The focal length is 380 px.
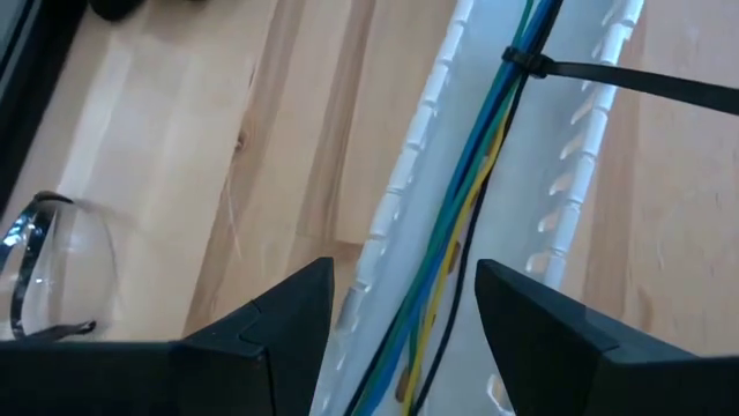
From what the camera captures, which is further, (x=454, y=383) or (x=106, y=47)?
(x=106, y=47)

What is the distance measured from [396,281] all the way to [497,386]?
53mm

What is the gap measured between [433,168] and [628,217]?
3.02 inches

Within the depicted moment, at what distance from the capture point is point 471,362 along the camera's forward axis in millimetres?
141

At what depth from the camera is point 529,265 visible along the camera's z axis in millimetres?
141

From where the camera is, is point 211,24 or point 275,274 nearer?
point 275,274

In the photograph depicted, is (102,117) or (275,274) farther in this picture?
(102,117)

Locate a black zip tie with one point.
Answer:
[525, 60]

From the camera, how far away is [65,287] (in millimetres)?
195

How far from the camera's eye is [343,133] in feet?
0.583

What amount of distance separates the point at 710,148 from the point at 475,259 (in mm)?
96

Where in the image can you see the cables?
(485, 139)

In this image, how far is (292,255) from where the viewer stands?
0.554ft

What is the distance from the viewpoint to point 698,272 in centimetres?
13.1

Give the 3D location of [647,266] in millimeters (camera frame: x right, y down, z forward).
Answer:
(100, 20, 135)

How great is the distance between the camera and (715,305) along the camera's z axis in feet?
0.417

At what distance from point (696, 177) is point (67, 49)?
1.144 feet

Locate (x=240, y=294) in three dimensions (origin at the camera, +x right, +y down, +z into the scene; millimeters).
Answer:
(-60, 38, 170)

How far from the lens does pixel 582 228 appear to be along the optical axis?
0.143m
